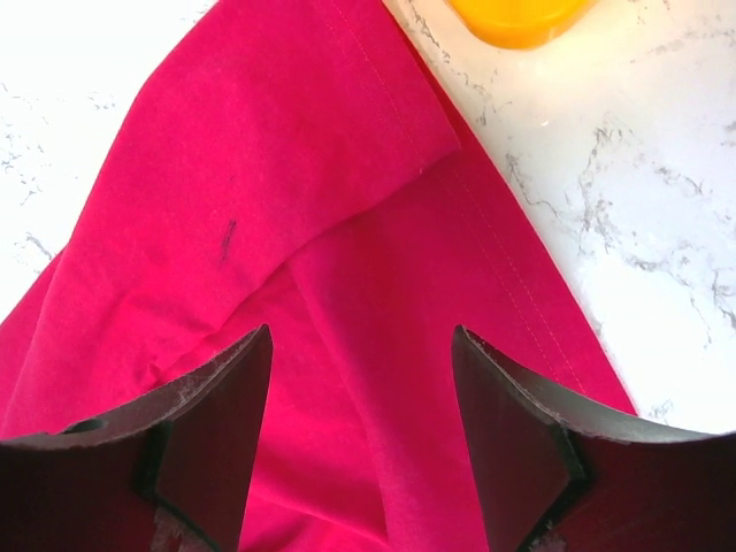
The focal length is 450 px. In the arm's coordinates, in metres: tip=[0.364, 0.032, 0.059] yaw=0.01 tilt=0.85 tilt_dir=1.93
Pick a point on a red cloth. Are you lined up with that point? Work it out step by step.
Red cloth: at (294, 183)
Where the gripper would land if it went straight down: (393, 321)
Gap right in the picture ~ -0.039 m
Gap up in the picture ~ 0.056 m
Picture right, in the arm's axes = (cos(yaw), sin(yaw)) = (cos(0.01), sin(0.01)) = (1.000, 0.010)
Picture up, in the arm's axes = (-sin(yaw), cos(yaw)) = (-0.010, 1.000)
Move = gap right * picture right + gap up * picture up = -0.039 * (1.000, 0.010) + 0.056 * (-0.010, 1.000) = (-0.040, 0.056) m
Target = tip + move = (0.364, 0.032) + (-0.040, 0.056) = (0.324, 0.088) m
Length of the move = sqrt((-0.040)**2 + 0.056**2) = 0.069 m
Lined up (within 0.02 m)? 0.069 >= 0.02, so no
